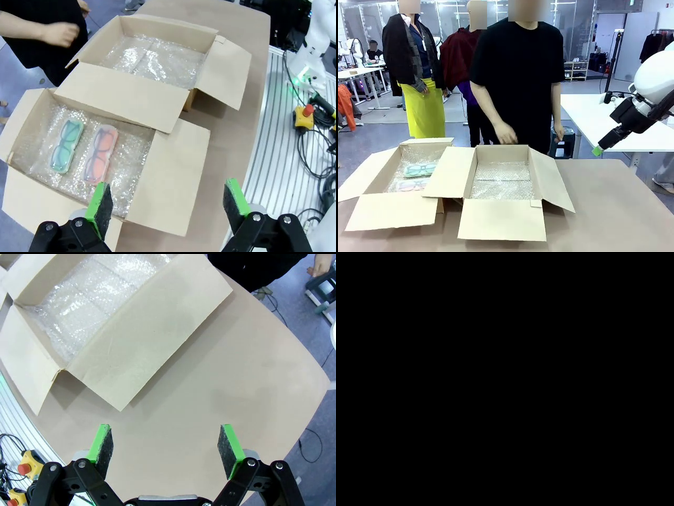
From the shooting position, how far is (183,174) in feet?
1.312

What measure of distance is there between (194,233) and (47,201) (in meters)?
0.366

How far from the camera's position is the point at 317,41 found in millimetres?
625

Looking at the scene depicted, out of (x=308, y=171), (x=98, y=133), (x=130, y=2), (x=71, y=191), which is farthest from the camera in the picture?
(x=130, y=2)

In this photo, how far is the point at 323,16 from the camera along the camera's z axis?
0.514 metres

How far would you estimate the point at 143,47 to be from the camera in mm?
691

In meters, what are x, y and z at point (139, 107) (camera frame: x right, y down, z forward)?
(-0.069, -0.045, 0.483)

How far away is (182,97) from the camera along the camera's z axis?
1.563 ft

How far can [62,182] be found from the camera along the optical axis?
47.9 cm

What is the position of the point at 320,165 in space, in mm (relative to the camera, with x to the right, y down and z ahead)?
(599, 153, 627)

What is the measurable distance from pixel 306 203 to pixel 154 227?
567 mm

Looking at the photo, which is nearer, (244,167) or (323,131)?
(244,167)

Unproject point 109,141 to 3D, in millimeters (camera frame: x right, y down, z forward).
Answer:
(-160, 41, 533)

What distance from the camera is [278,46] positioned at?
170.1cm

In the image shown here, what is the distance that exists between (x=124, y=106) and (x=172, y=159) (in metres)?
0.181

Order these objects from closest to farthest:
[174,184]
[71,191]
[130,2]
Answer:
[174,184] < [71,191] < [130,2]

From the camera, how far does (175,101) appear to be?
47.6 cm

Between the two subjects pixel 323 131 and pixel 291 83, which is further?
pixel 291 83

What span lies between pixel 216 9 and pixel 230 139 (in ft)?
2.119

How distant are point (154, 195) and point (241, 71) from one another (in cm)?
40.8

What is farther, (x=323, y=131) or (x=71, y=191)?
(x=323, y=131)

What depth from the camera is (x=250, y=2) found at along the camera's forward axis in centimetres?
179.1

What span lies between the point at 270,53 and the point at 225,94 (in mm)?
627
